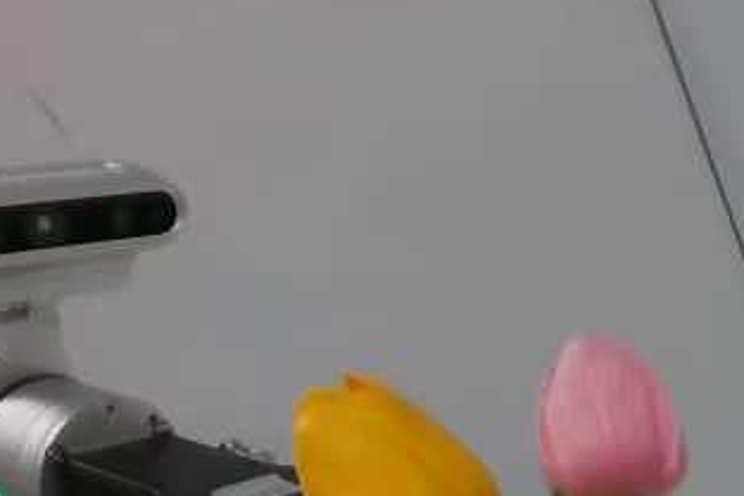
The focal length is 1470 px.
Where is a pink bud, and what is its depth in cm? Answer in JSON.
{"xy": [607, 423], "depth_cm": 32.2}
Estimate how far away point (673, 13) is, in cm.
80.9
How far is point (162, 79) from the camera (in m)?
0.75
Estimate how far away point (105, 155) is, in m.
0.74
